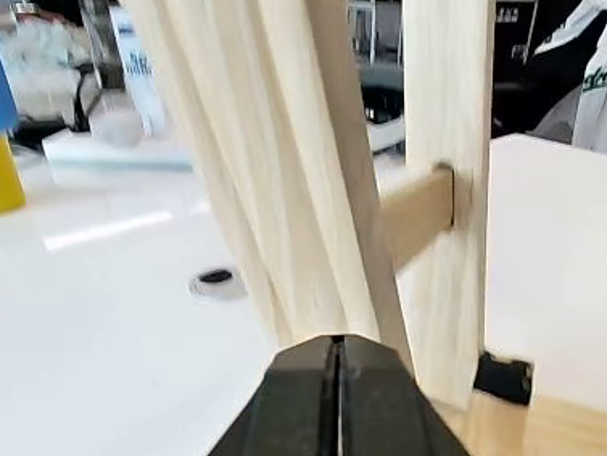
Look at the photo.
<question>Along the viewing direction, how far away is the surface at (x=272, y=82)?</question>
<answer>approximately 4.0in</answer>
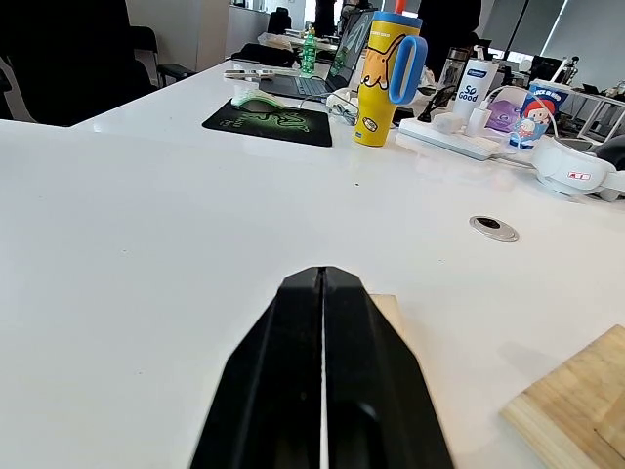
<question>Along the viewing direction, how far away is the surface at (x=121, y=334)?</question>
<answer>approximately 7.2in</answer>
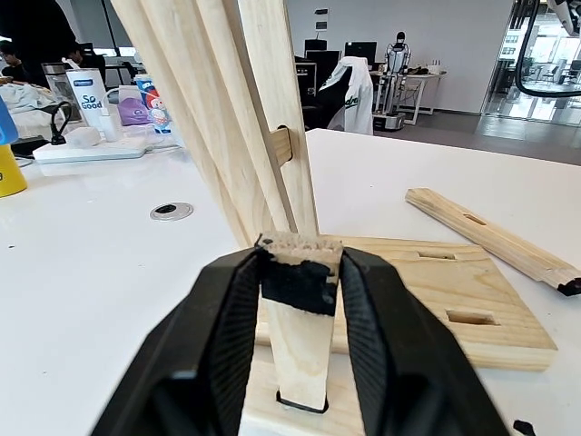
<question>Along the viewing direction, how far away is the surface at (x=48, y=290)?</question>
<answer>approximately 9.7in</answer>
